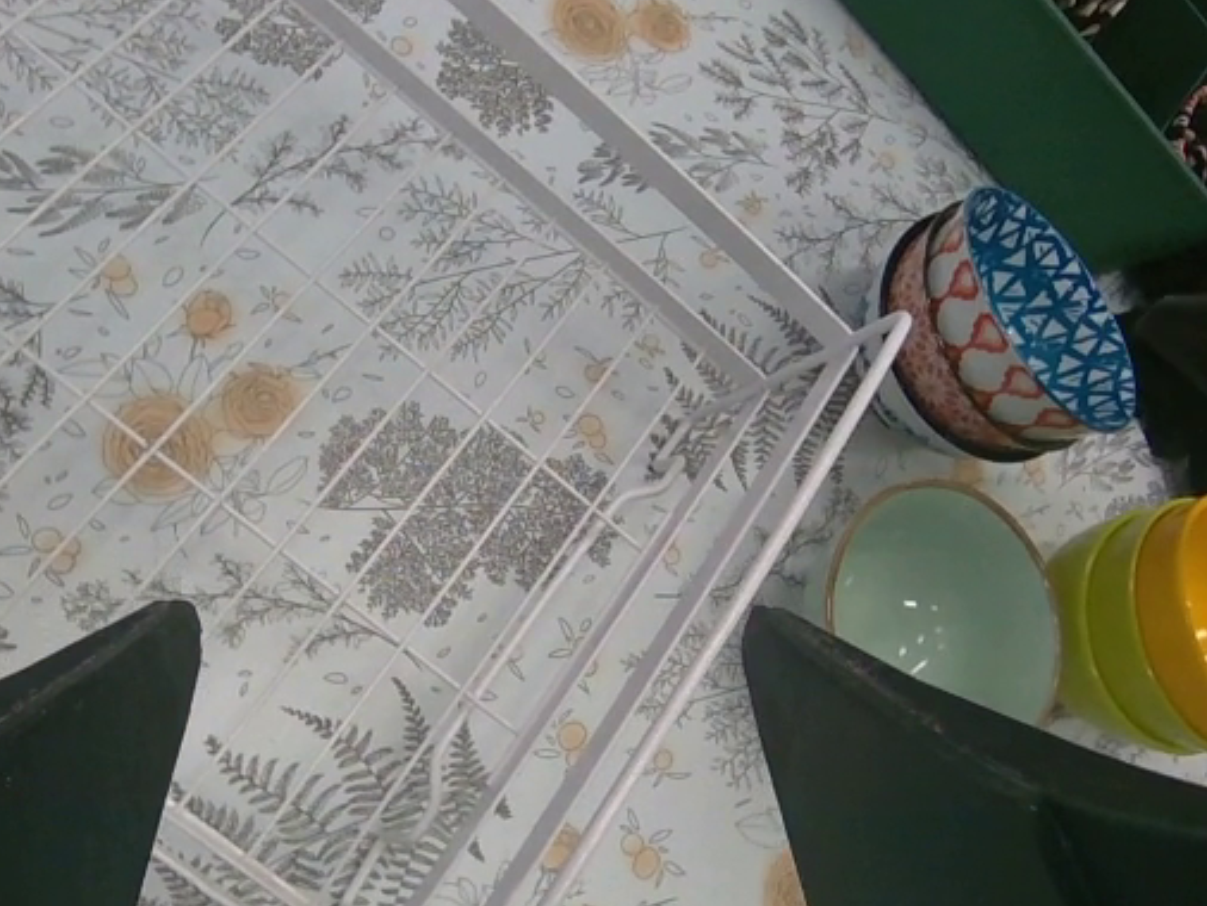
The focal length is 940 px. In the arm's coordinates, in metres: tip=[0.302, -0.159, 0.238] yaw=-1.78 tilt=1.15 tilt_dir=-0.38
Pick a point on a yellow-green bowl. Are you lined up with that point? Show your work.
Yellow-green bowl: at (1081, 690)
Going straight down, the gripper lands at: (275, 691)
Error right in the picture ≈ 0.341 m
Error up in the picture ≈ 0.003 m
Picture right, in the arm's axes = (cos(yaw), sin(yaw)) = (cos(-1.78), sin(-1.78)) = (-0.208, -0.978)
Picture up, in the arm's axes = (-sin(yaw), cos(yaw)) = (0.978, -0.208)
Move = error right * picture right + error up * picture up = 0.341 * (-0.208, -0.978) + 0.003 * (0.978, -0.208) = (-0.068, -0.334) m
New position = tip + move = (0.302, -0.159) + (-0.068, -0.334) = (0.234, -0.493) m
Distance to move = sqrt((-0.068)^2 + (-0.334)^2) = 0.341 m
Lined up (within 0.02 m)? 0.341 >= 0.02, so no
